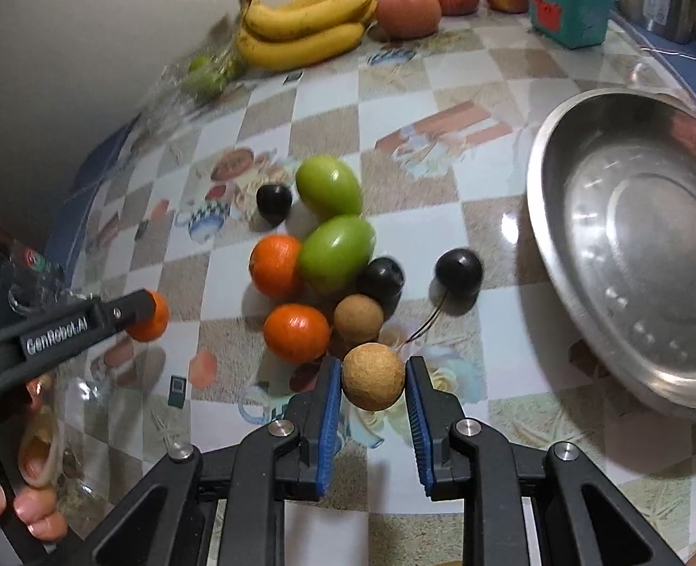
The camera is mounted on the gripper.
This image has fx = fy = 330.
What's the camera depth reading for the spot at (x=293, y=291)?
The image puts the spot at (x=293, y=291) at a depth of 20.0 cm.
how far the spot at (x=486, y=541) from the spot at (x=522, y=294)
The Euclidean distance from the spot at (x=486, y=541) to the spot at (x=522, y=294) measures 15.3 cm.
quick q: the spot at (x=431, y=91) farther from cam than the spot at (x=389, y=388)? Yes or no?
yes
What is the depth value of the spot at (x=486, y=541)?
The camera is separated from the spot at (x=486, y=541) by 4.0 cm.
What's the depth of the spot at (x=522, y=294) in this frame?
Looking through the camera, the spot at (x=522, y=294) is about 16.8 cm away.
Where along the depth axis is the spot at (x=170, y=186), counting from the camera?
The spot at (x=170, y=186) sits 33.0 cm from the camera.
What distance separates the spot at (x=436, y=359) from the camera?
The camera is separated from the spot at (x=436, y=359) by 17.3 cm.
